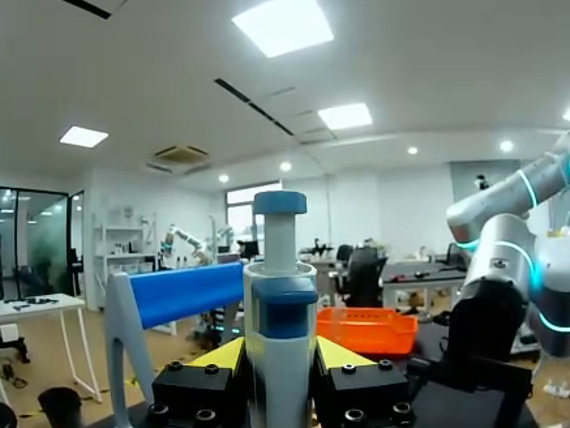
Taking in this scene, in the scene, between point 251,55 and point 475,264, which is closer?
point 475,264

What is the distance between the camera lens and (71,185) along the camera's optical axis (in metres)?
4.538

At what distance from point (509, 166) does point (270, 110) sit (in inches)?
195.81

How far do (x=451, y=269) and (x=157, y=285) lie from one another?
2419 millimetres

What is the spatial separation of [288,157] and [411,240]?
2859 millimetres

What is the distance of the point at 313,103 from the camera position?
10.016ft

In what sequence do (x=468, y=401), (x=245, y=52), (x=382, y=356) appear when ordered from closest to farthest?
1. (x=468, y=401)
2. (x=382, y=356)
3. (x=245, y=52)

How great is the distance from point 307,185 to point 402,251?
2.421 meters

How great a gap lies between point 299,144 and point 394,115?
1.593m

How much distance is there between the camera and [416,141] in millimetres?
3980

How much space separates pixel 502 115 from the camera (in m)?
2.808

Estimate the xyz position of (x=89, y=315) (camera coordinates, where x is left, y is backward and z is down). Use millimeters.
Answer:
(3165, -3437, 1569)

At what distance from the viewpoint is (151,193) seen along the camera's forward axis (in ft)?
16.798

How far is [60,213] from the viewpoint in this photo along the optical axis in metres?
4.431

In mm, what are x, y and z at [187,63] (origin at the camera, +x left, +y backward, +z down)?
(846, -2086, -1352)

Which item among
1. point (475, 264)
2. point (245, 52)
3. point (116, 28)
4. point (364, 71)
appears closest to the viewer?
point (475, 264)

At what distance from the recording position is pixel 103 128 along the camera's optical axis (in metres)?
2.919

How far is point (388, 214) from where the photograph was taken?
529.6 cm

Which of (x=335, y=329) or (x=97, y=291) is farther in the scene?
(x=97, y=291)

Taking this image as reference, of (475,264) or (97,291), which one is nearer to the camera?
(475,264)

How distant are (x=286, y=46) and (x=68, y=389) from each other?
2800mm

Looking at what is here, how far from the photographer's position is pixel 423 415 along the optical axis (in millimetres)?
327

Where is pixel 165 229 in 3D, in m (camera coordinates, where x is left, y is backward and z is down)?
(2.443, -5.283, 0.278)
